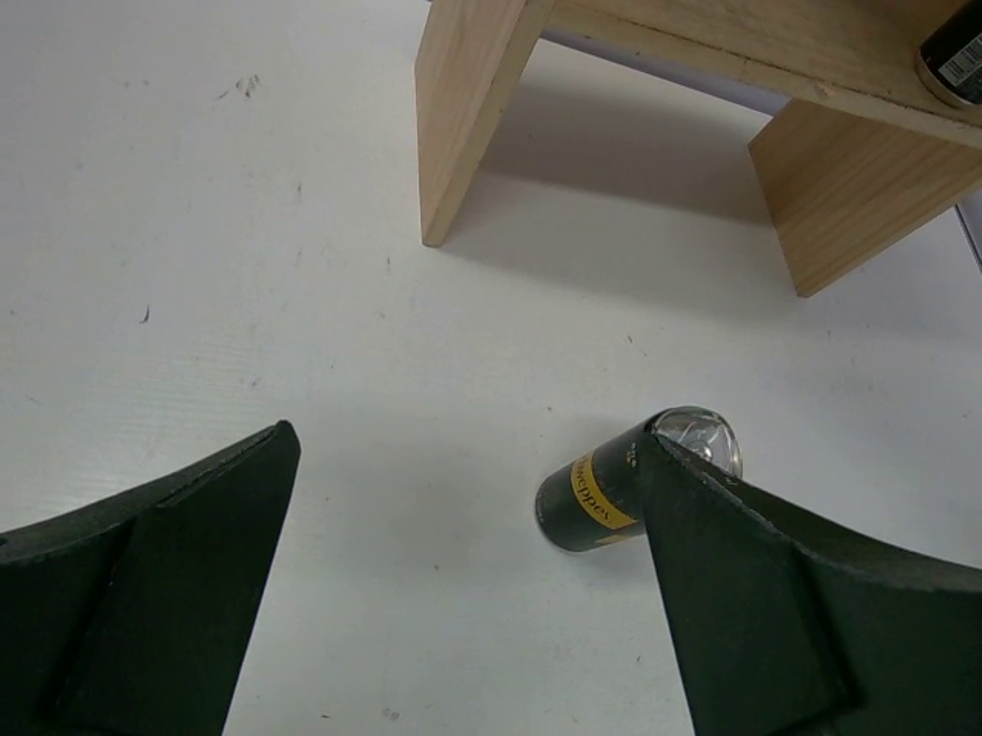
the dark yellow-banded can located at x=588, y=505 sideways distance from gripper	right 62 millimeters
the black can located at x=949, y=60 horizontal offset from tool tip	right 293 millimeters
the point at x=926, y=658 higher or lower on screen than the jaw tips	lower
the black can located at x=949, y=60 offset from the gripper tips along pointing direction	315 millimeters
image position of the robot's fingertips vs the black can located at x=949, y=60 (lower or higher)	lower
